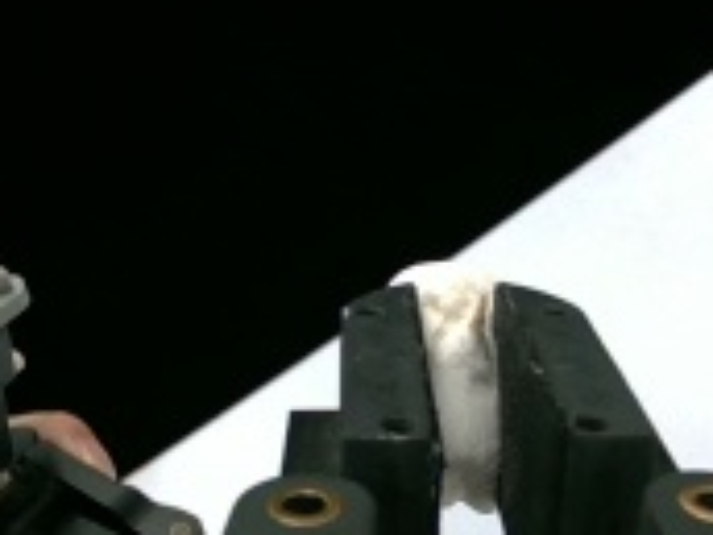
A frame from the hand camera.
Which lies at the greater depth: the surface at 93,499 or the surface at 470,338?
surface at 93,499
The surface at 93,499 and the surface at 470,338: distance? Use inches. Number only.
5.3
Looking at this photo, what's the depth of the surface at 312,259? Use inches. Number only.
50.7
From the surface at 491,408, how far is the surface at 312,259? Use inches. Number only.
46.6
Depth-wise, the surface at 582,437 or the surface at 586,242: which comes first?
surface at 582,437
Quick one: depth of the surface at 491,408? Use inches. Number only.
4.2
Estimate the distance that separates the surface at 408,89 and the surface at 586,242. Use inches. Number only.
32.6
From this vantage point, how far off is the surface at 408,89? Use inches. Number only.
50.5
